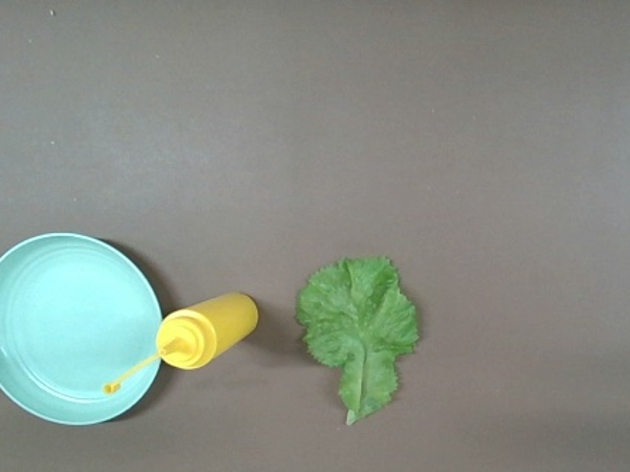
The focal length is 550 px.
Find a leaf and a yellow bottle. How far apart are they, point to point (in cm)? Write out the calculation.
Leaf: at (356, 313), depth: about 54.6 cm
Yellow bottle: at (196, 331), depth: about 41.8 cm
Difference in the image plane: about 11.8 cm
Depth difference = 54.6 - 41.8 = 12.8 cm
Distance = sqrt(difference in the image plane^2 + depth difference^2) = sqrt(11.8^2 + 12.8^2) = 17.4 cm
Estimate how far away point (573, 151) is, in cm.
52.7
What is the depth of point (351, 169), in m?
0.543
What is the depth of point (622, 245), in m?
0.535
